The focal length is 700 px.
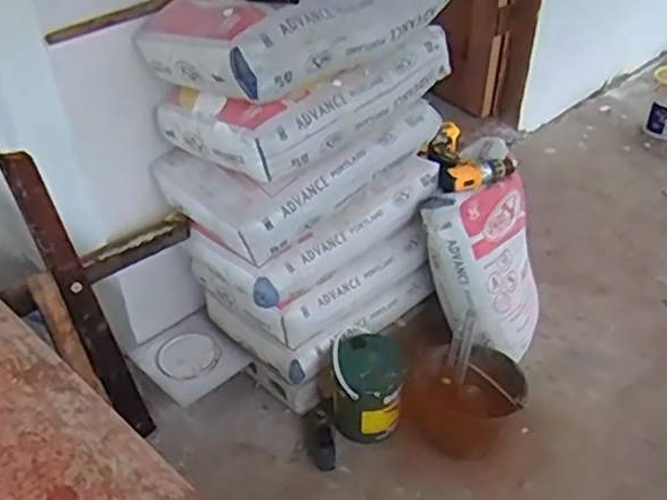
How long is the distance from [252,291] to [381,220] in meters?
0.357

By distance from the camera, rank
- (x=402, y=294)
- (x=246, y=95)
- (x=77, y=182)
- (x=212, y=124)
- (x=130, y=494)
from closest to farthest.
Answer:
(x=130, y=494), (x=246, y=95), (x=212, y=124), (x=77, y=182), (x=402, y=294)

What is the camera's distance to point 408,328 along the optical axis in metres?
1.890

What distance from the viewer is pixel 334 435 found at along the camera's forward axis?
5.402 feet

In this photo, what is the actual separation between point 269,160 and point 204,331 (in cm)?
67.5

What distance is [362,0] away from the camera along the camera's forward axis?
134.8 centimetres

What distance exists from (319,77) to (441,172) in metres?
0.466

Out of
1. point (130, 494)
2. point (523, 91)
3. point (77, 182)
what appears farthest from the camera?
point (523, 91)

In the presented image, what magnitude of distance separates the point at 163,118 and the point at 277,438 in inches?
31.46

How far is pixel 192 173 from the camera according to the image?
4.969 ft

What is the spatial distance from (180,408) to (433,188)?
2.788ft

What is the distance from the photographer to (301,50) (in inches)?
50.18

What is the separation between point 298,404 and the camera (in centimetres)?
173.6

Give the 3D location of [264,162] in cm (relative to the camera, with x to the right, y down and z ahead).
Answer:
(-12.7, -15.5, 132.7)

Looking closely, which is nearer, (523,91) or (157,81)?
(157,81)

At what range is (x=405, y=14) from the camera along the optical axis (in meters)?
1.396

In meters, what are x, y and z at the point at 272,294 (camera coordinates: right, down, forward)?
(-0.128, 0.098, 1.472)

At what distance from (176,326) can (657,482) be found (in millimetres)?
1245

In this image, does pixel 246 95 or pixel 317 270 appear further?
pixel 317 270

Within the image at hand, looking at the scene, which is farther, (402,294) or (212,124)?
(402,294)

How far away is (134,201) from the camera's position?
5.235 ft

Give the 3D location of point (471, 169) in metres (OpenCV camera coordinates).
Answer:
(0.329, -0.184, 1.692)

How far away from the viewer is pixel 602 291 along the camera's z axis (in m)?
2.108
